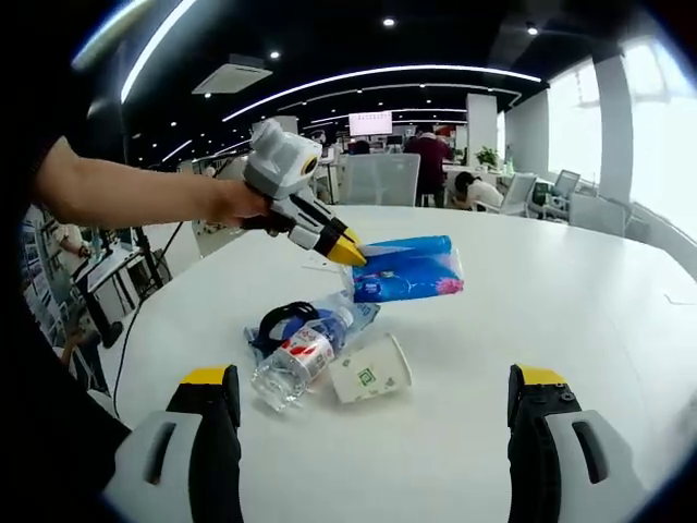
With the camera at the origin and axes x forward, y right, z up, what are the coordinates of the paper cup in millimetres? (237, 5, -116)
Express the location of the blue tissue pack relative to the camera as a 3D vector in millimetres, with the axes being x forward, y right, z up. (278, 47, -9)
